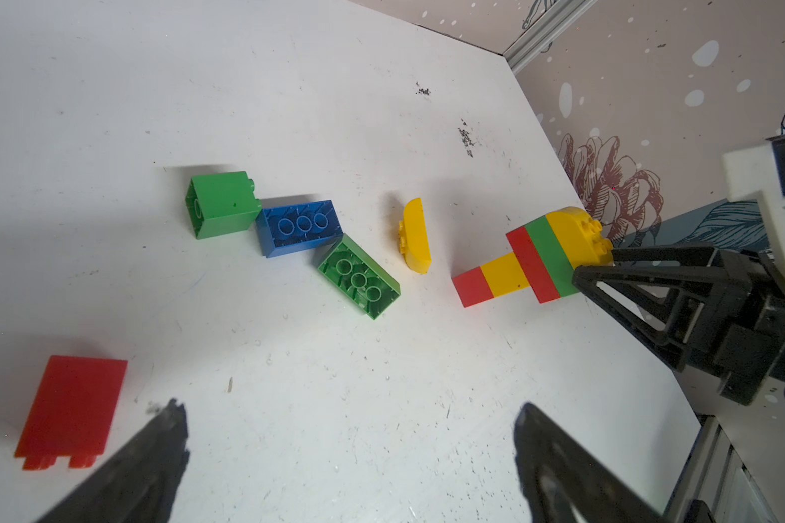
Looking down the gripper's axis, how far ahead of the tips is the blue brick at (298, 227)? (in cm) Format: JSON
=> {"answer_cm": 17.3}
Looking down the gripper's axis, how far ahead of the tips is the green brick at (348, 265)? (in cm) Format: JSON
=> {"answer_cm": 17.0}
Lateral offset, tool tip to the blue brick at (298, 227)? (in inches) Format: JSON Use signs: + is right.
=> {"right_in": -1.5}
